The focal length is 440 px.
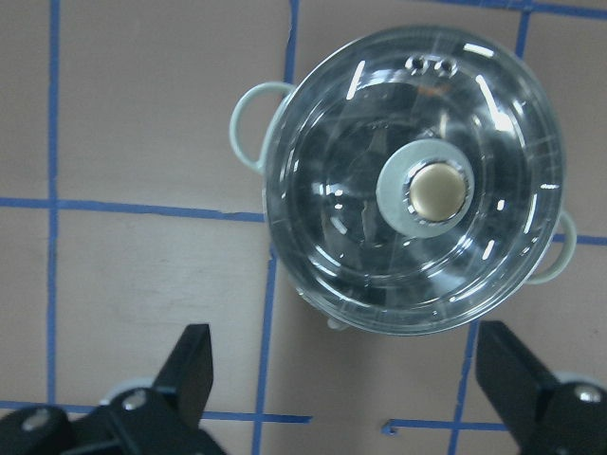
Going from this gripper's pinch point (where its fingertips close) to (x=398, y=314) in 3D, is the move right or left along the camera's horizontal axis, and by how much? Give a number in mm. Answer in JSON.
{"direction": "right", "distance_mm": 62}

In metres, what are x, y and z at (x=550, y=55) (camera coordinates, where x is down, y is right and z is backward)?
(-0.180, 0.252, -0.465)

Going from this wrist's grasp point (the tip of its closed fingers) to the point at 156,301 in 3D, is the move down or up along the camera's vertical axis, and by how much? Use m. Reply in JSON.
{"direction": "down", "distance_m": 0.046}

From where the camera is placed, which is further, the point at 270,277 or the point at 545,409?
the point at 270,277

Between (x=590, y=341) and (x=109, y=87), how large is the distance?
0.611 meters

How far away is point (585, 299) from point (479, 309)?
24.0 cm

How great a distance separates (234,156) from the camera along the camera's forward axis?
47.1cm

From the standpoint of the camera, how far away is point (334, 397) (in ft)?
1.717

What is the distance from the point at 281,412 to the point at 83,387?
0.228 metres

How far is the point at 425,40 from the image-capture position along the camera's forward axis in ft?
1.057

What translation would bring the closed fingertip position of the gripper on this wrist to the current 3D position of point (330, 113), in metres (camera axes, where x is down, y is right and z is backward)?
(-0.125, 0.003, -0.182)

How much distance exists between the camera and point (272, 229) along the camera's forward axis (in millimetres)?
350

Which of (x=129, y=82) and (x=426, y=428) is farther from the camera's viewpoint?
(x=426, y=428)

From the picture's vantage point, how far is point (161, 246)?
484mm

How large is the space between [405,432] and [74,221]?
0.452m

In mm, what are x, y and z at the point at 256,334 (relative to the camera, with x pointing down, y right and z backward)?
(123, -62, -505)

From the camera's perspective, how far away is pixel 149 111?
0.460m

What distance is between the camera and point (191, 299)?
1.624 ft

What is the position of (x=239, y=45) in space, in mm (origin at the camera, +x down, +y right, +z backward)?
(-185, -73, -452)

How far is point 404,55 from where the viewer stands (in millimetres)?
328

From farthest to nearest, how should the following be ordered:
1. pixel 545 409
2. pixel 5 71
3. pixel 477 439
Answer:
pixel 477 439 > pixel 5 71 > pixel 545 409

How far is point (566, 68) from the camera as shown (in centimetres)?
46.8

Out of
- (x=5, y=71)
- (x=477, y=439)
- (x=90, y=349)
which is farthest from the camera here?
(x=477, y=439)

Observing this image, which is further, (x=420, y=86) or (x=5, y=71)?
(x=5, y=71)

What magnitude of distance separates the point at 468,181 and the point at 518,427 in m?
0.203

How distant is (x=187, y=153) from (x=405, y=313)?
27.5cm

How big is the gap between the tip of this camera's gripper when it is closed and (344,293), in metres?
0.210
